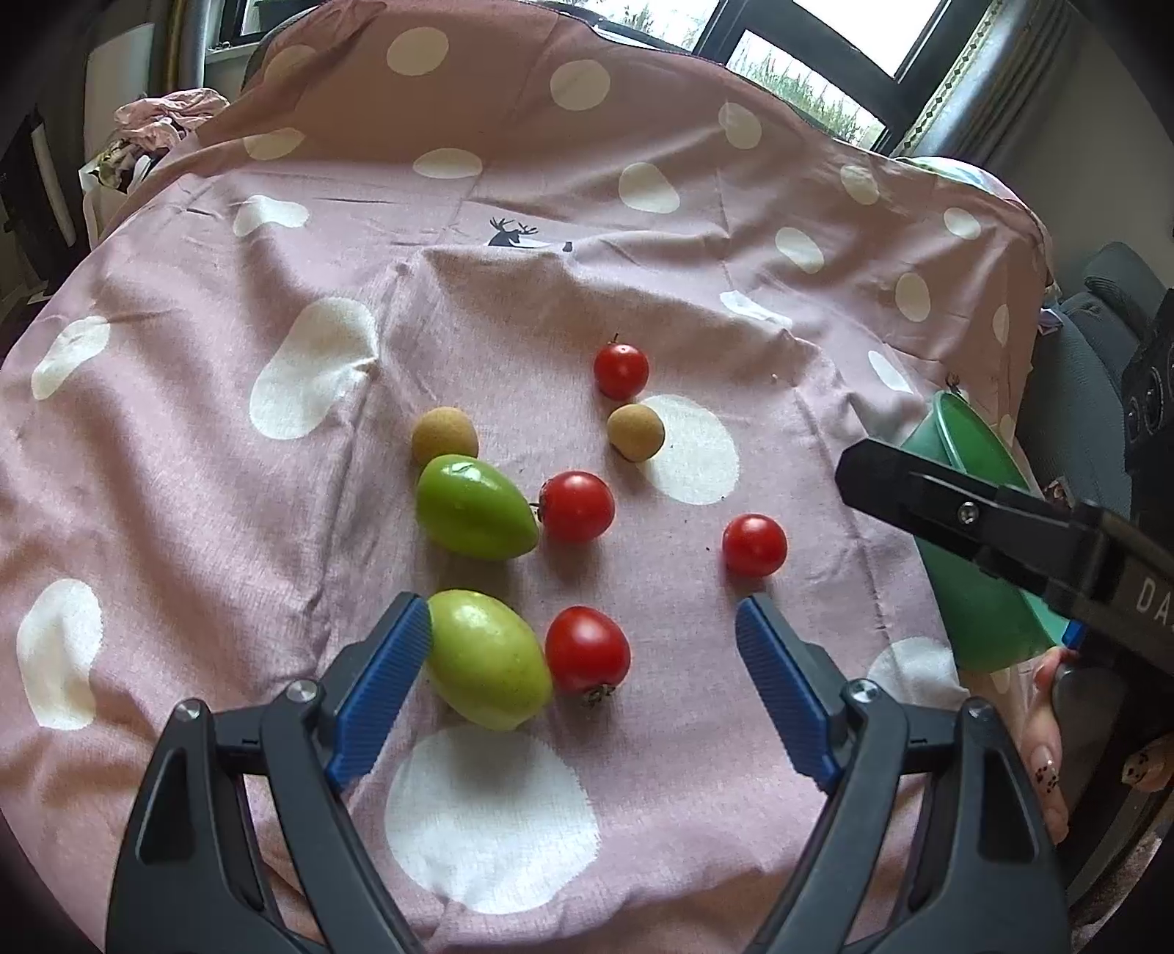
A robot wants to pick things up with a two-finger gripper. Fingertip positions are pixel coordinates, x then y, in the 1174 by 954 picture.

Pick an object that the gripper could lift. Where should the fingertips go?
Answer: [[710, 509], [772, 600]]

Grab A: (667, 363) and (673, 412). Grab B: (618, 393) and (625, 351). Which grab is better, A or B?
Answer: B

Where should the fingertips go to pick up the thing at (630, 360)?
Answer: [[577, 367], [661, 373]]

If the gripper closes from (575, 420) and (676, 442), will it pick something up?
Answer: Yes

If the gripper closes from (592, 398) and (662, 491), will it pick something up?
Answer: Yes

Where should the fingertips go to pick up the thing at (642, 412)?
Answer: [[585, 432], [669, 447]]

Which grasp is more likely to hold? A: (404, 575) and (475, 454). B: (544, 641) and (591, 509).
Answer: A

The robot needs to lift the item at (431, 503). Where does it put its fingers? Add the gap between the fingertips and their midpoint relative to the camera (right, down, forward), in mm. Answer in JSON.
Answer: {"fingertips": [[407, 479], [552, 564]], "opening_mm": 62, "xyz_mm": [-40, 15, 159]}

